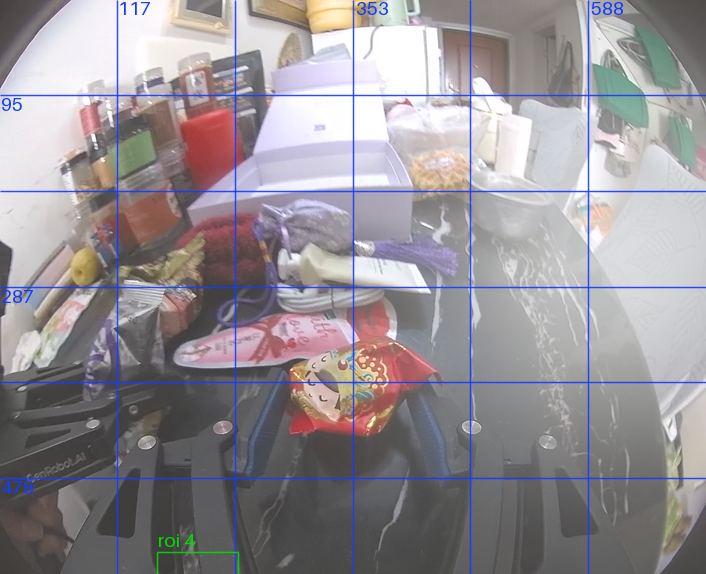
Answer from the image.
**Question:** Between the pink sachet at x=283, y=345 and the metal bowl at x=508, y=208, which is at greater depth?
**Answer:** That would be the metal bowl.

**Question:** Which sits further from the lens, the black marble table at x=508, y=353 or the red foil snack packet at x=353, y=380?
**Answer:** the black marble table

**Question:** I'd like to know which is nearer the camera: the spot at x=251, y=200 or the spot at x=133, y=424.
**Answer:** That's the spot at x=133, y=424.

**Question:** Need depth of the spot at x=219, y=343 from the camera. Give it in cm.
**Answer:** Around 16.9 cm.

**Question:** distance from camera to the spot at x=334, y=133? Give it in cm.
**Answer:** I'd estimate 37.8 cm.

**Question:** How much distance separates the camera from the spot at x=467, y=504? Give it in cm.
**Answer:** Approximately 4.6 cm.

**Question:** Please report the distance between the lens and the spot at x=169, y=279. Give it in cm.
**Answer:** I'd estimate 16.3 cm.

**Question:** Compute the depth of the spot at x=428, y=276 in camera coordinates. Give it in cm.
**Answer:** It's about 21.3 cm away.

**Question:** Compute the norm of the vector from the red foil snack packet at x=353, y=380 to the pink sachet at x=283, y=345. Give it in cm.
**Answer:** It's about 7.6 cm.

